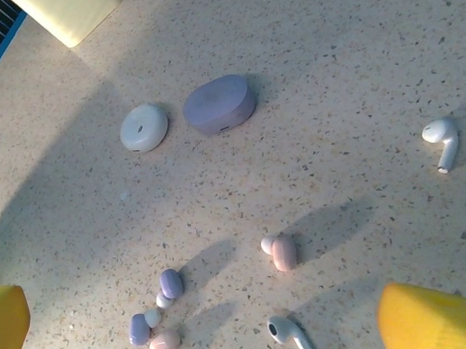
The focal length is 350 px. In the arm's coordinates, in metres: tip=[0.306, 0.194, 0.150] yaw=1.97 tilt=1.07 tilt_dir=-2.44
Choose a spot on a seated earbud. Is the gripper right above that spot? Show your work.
Seated earbud: at (283, 330)
Going straight down, the gripper lands at: (321, 341)
Gap right in the image ~ -0.017 m
Gap up in the image ~ 0.005 m
Image right, in the arm's axes = (cos(yaw), sin(yaw)) = (cos(1.97), sin(1.97)) = (-0.389, 0.921)
Image up, in the arm's axes = (-sin(yaw), cos(yaw)) = (-0.921, -0.389)
Move = gap right * image right + gap up * image up = -0.017 * (-0.389, 0.921) + 0.005 * (-0.921, -0.389) = (0.002, -0.018) m
New position = tip + move = (0.306, 0.194) + (0.002, -0.018) = (0.308, 0.176) m
Length of the move = sqrt(0.002**2 + (-0.018)**2) = 0.018 m
Lined up (within 0.02 m)? 0.018 < 0.02, so yes
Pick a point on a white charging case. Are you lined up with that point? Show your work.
White charging case: at (144, 128)
Going straight down, the gripper lands at: (321, 341)
Gap right in the image ~ -0.120 m
Gap up in the image ~ 0.181 m
Image right, in the arm's axes = (cos(yaw), sin(yaw)) = (cos(1.97), sin(1.97)) = (-0.389, 0.921)
Image up, in the arm's axes = (-sin(yaw), cos(yaw)) = (-0.921, -0.389)
Move = gap right * image right + gap up * image up = -0.120 * (-0.389, 0.921) + 0.181 * (-0.921, -0.389) = (-0.120, -0.181) m
New position = tip + move = (0.306, 0.194) + (-0.120, -0.181) = (0.186, 0.013) m
Length of the move = sqrt((-0.120)**2 + (-0.181)**2) = 0.217 m
Lined up (within 0.02 m)? 0.217 >= 0.02, so no
